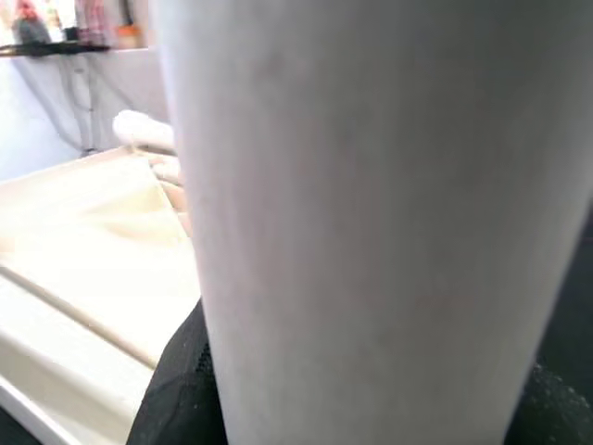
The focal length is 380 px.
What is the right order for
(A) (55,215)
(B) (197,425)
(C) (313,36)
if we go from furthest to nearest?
(A) (55,215)
(B) (197,425)
(C) (313,36)

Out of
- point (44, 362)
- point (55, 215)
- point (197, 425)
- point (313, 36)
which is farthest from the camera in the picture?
point (55, 215)

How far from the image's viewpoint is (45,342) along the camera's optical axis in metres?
0.165

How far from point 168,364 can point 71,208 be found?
0.264 metres

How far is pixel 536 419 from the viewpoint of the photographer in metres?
0.060

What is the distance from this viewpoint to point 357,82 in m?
0.038

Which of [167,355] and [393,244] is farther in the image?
[167,355]

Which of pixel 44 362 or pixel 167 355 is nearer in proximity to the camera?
pixel 167 355

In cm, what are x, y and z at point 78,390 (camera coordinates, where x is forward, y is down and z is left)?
(14.9, 6.8, 8.7)

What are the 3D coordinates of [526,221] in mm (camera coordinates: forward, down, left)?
(46, 0, -28)

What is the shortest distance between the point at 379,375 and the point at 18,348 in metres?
0.175

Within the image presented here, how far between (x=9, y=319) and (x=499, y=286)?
0.682 ft

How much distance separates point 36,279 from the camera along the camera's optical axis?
0.206 metres

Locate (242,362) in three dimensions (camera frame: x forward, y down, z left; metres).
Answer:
(0.059, 0.022, 0.009)

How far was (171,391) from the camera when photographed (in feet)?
0.198

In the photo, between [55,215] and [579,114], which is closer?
[579,114]

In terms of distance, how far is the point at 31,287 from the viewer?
0.201m

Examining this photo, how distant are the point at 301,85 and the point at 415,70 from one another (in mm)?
11

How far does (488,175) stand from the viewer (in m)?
0.042

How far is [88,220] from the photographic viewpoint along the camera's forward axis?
0.269 metres

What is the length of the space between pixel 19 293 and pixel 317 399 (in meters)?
0.207

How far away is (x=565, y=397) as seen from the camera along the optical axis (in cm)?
6.1

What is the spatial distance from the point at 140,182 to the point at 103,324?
16.5 centimetres
